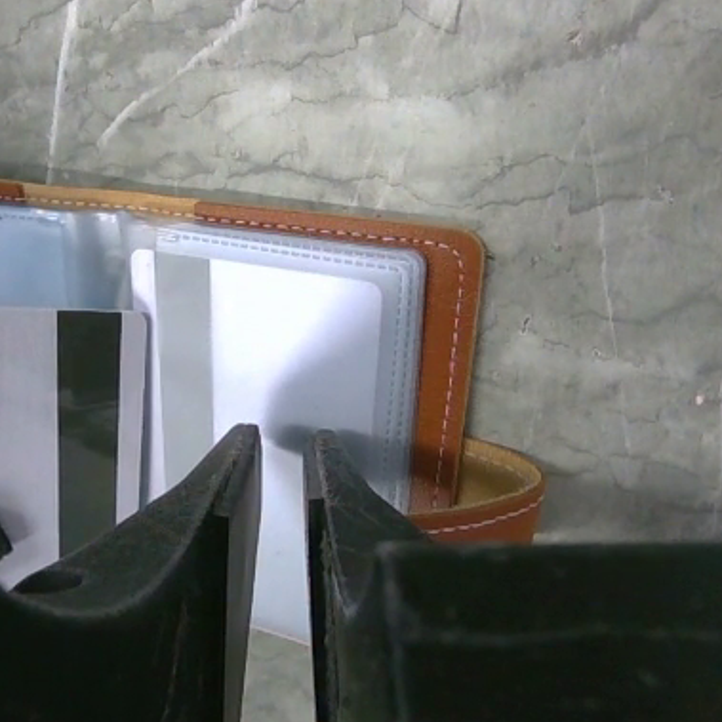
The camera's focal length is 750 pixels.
To grab the brown leather wallet, do I steer left or right? Answer: right
Depth of the brown leather wallet from the viewer? I need it in cm. Leave out the unit. Answer: 14.5
